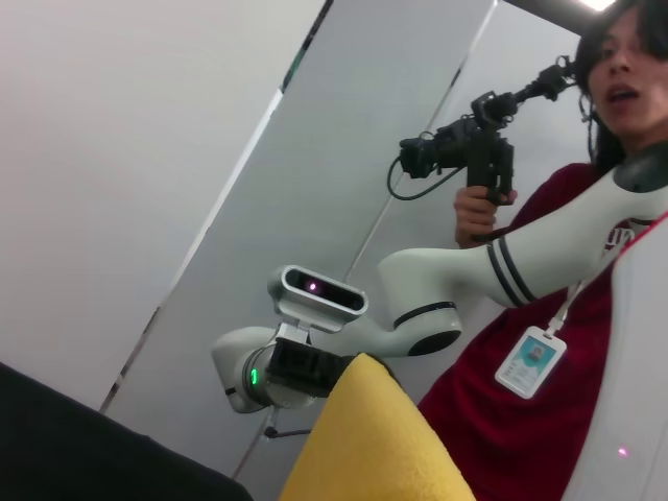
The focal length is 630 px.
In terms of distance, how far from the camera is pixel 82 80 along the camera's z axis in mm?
852

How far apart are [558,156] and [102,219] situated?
0.981 m

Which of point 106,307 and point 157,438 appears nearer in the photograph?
point 106,307

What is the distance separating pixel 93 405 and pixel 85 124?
0.382 m

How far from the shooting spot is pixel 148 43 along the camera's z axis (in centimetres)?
86.5

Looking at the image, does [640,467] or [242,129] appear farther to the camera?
[242,129]

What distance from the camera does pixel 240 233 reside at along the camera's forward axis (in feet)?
4.975

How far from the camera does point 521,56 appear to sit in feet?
4.869

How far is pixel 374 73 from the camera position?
1523 mm

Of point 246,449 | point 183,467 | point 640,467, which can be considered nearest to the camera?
point 640,467

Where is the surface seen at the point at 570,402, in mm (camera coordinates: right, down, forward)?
(324, 198, 855)

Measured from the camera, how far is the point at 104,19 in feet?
2.793

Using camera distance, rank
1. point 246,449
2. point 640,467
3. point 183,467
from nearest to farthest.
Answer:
point 640,467 → point 183,467 → point 246,449

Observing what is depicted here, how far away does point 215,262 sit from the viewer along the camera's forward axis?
1.517 meters

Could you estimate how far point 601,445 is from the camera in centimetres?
36.7

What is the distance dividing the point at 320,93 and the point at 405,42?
23.4cm

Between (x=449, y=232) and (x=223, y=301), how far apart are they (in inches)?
21.52

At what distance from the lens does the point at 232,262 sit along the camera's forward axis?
1.510 meters

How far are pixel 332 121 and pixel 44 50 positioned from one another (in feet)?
2.560

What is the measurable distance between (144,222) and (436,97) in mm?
859

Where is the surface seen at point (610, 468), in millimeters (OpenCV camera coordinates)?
(157, 119, 356)

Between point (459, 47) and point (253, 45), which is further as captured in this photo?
point (459, 47)

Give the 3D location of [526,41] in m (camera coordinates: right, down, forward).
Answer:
(0.462, -0.494, 1.489)
